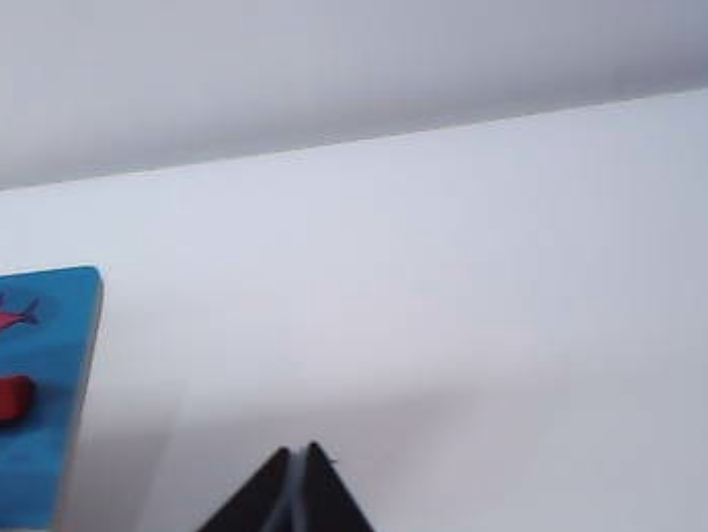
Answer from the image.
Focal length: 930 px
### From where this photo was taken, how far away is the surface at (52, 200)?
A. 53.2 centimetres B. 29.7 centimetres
A.

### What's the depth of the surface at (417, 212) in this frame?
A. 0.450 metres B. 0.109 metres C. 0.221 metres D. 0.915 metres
A.

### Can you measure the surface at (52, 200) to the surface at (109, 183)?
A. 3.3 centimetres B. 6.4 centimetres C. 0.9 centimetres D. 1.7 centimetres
A.

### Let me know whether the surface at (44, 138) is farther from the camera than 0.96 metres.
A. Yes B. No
B.

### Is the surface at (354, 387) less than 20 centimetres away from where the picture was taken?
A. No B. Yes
A.

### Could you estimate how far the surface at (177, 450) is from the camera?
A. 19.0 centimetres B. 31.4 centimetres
B.

